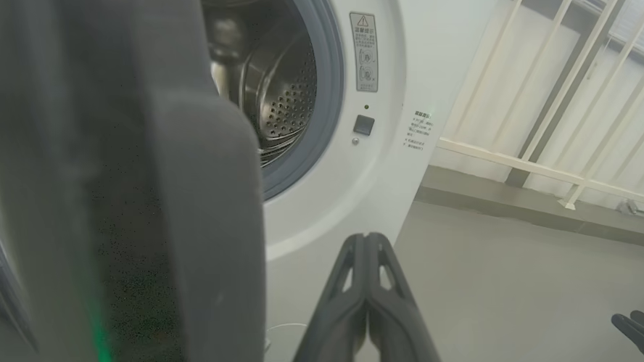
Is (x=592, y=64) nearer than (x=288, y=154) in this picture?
No

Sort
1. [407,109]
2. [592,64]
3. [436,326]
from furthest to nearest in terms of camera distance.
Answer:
1. [592,64]
2. [436,326]
3. [407,109]

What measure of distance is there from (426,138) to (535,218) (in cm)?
125.1

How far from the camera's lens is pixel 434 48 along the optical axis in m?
0.37

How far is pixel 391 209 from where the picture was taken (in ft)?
1.52

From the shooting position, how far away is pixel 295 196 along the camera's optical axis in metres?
0.46

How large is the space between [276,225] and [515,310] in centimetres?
77.6

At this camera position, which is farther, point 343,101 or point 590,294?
point 590,294

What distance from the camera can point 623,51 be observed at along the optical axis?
1127mm

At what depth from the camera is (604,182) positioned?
4.438ft

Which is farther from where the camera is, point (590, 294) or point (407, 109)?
point (590, 294)

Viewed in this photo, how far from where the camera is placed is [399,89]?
1.296 ft

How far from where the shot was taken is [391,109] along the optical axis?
412 mm

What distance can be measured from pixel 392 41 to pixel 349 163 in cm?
15.2

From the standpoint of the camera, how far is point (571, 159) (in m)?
1.36

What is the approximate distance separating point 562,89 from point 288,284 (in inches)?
52.17

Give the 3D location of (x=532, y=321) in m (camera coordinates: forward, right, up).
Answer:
(0.879, 0.559, -0.378)

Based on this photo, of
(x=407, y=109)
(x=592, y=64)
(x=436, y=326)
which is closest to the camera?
(x=407, y=109)

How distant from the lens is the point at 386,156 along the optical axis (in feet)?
1.41

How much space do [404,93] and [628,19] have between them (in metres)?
1.29

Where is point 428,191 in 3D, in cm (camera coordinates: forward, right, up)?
(135.4, 41.8, -4.4)

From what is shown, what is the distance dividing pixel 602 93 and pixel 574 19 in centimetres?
30.2

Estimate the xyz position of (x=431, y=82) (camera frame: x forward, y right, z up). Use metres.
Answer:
(0.385, 0.122, 0.110)
